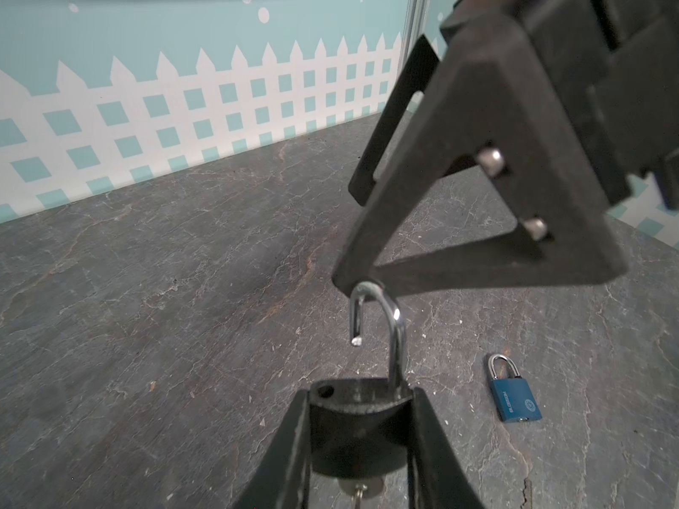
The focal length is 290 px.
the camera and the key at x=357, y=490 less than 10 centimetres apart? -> yep
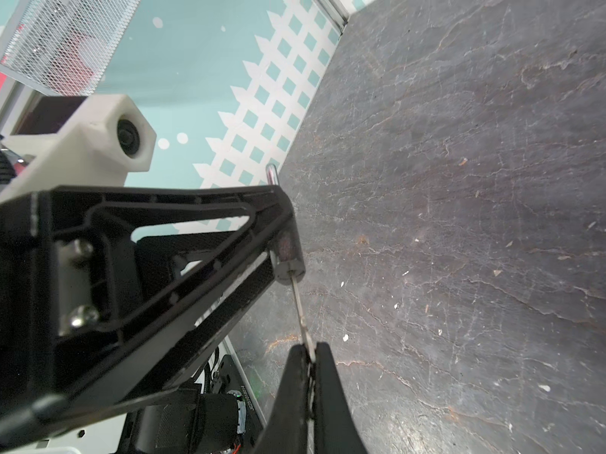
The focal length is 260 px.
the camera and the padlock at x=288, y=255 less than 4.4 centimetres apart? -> nope
